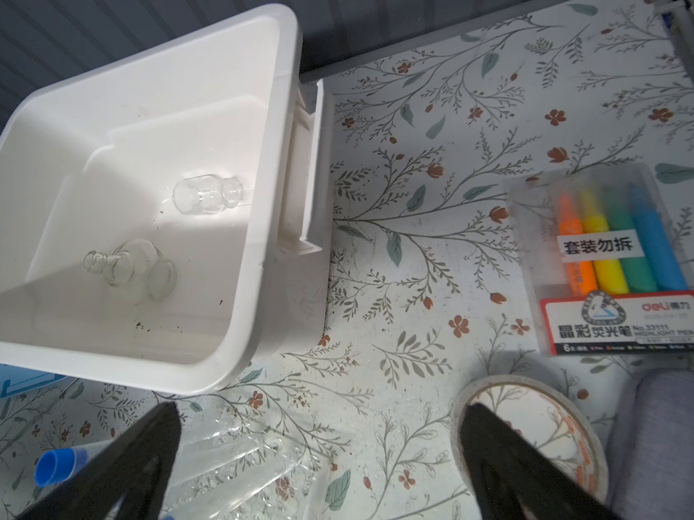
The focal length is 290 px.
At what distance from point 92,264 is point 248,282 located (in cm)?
27.1

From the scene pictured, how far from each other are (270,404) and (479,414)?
0.247m

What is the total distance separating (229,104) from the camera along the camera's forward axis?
0.875ft

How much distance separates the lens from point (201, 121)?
11.11 inches

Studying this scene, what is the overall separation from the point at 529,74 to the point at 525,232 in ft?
0.549

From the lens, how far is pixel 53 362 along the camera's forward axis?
6.09 inches

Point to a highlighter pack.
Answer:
(614, 261)

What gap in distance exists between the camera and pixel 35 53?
0.386m

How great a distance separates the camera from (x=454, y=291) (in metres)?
0.277

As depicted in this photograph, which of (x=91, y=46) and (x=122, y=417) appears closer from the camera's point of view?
(x=122, y=417)

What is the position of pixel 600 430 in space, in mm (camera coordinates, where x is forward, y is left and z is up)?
(226, -177, -112)

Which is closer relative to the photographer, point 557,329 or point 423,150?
point 557,329

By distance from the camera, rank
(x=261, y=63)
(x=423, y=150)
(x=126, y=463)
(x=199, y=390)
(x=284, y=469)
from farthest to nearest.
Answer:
1. (x=423, y=150)
2. (x=284, y=469)
3. (x=261, y=63)
4. (x=199, y=390)
5. (x=126, y=463)

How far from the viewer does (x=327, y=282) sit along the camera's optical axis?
30.1 centimetres

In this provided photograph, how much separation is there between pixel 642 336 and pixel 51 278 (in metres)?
0.489

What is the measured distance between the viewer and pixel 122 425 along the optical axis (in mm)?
327

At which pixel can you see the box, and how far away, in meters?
[263,225], 0.143 meters

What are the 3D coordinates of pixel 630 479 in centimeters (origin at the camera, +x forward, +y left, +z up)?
(19.3, -16.6, -12.1)

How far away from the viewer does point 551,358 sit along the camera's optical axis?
0.245 m
